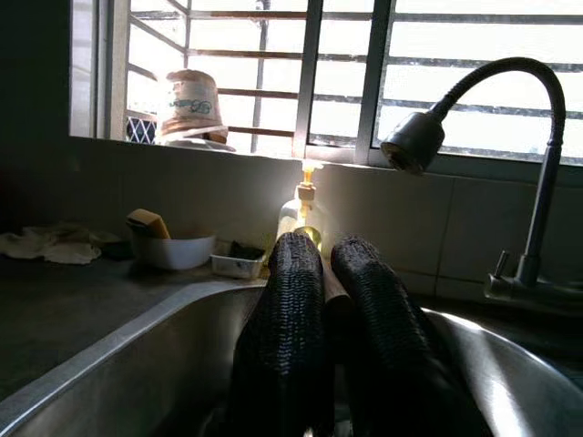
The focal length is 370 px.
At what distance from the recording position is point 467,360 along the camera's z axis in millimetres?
493

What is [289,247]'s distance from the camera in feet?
0.293

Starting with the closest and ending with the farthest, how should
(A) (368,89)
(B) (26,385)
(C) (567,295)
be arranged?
1. (B) (26,385)
2. (C) (567,295)
3. (A) (368,89)

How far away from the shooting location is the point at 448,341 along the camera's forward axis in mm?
514

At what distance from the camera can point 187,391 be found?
0.474m

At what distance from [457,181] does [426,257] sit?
127 millimetres

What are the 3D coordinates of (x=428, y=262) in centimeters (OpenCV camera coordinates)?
(21.4, 7.7, 59.1)

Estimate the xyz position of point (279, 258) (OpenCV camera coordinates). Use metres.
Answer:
(-0.003, 0.010, 0.085)

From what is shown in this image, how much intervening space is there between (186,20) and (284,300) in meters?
1.118

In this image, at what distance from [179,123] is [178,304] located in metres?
0.581

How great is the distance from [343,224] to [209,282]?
0.235 meters

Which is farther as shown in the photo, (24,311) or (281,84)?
(281,84)

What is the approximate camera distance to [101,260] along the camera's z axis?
23.63 inches

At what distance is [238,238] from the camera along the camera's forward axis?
0.660 meters

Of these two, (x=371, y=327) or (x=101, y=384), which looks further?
(x=101, y=384)

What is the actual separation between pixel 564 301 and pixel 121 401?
50.7 centimetres

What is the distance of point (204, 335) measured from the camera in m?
0.495

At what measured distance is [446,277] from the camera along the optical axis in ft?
1.926

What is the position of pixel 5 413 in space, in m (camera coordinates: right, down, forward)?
(-0.196, 0.135, 0.252)

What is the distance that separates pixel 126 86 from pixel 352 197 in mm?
604

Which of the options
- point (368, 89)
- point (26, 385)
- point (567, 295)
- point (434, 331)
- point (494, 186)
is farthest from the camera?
point (368, 89)

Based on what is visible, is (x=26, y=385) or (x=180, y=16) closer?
(x=26, y=385)

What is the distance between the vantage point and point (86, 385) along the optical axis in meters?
0.305
